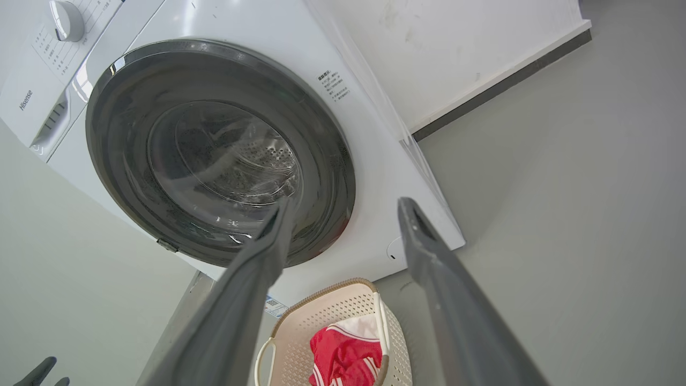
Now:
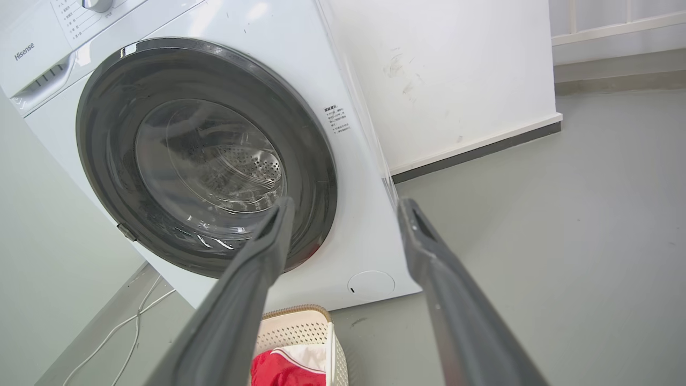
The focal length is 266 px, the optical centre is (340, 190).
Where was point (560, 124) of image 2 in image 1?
[590, 32]
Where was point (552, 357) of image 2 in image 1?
[619, 289]
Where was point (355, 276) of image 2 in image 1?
[392, 243]
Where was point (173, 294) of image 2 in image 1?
hidden
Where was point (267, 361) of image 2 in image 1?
[324, 337]
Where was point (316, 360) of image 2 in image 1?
[371, 329]
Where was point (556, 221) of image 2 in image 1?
[602, 141]
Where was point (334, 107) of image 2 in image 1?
[328, 73]
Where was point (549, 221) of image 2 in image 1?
[594, 144]
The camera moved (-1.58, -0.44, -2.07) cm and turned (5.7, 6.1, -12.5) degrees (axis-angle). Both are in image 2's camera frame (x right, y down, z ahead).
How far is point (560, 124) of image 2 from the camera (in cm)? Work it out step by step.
Same point in image 1: (590, 32)
Lens distortion: too large to triangulate
Depth ~ 99.0 cm
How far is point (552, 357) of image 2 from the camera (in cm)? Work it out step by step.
Same point in image 1: (619, 289)
Lens distortion: too large to triangulate
Depth ~ 46.0 cm
